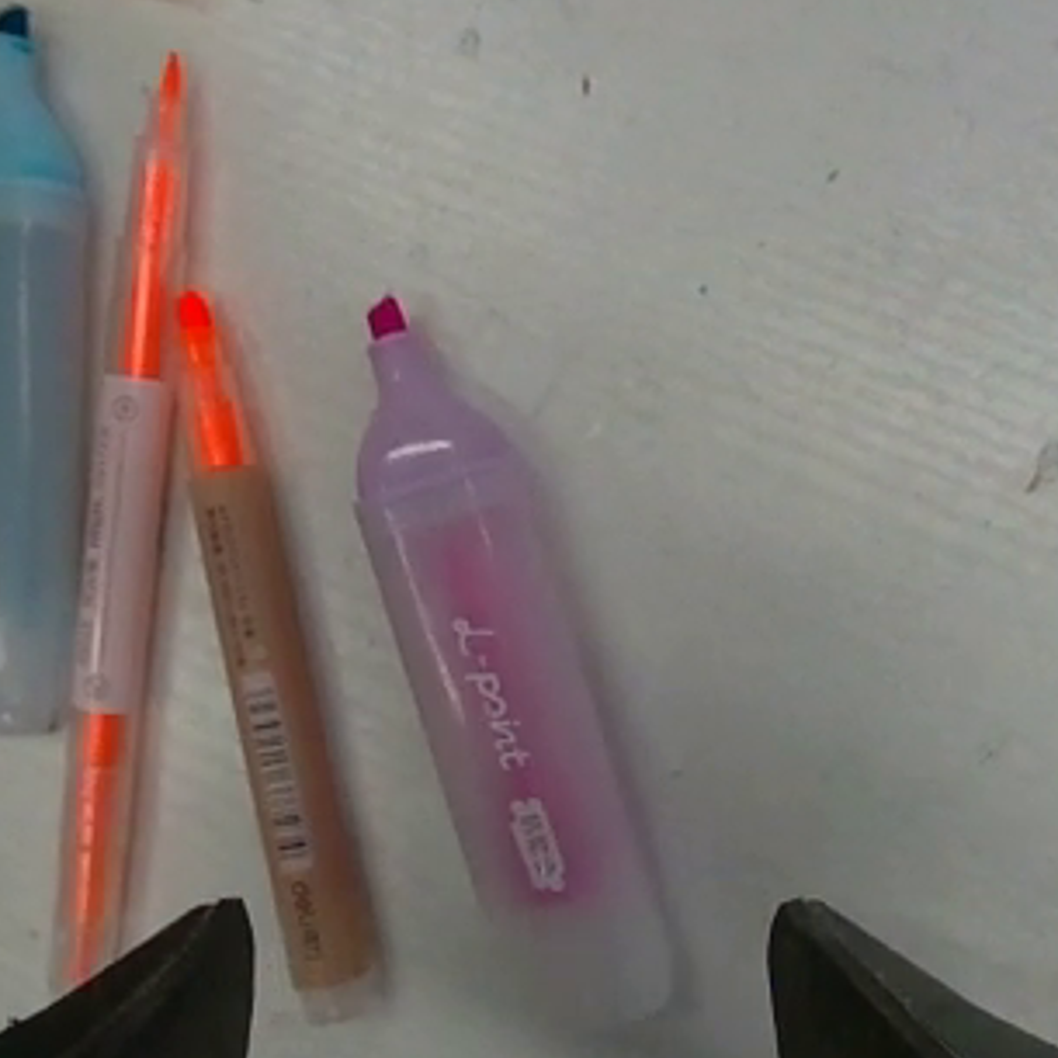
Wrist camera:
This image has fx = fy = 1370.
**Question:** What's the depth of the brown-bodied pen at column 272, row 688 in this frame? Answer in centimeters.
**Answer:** 19.4 centimeters.

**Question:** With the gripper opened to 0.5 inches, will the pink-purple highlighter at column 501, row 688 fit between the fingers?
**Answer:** No.

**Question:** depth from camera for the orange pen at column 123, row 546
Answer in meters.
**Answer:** 0.197 meters.

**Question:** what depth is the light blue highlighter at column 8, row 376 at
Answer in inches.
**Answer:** 7.5 inches.

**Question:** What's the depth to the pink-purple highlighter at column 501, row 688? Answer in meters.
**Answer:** 0.185 meters.

